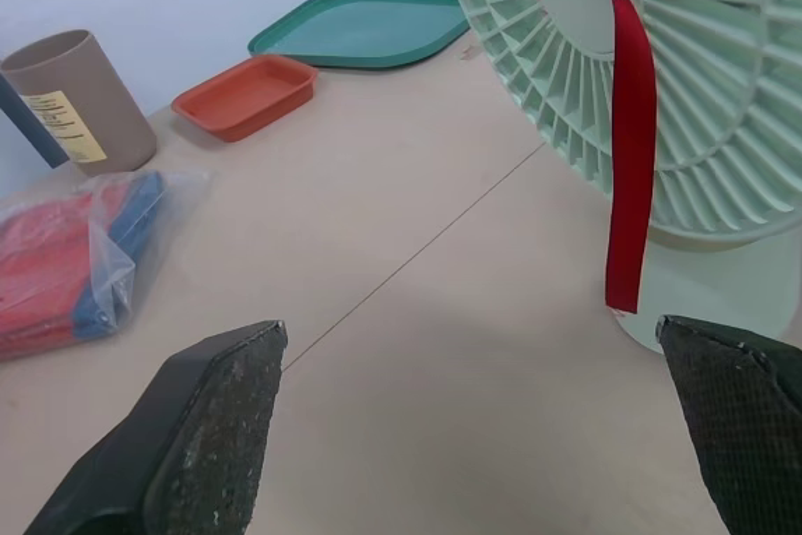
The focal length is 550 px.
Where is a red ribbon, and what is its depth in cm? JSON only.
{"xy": [635, 97], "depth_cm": 13.9}
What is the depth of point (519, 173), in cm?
34.9
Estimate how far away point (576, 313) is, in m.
0.260
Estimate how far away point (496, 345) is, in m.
0.257
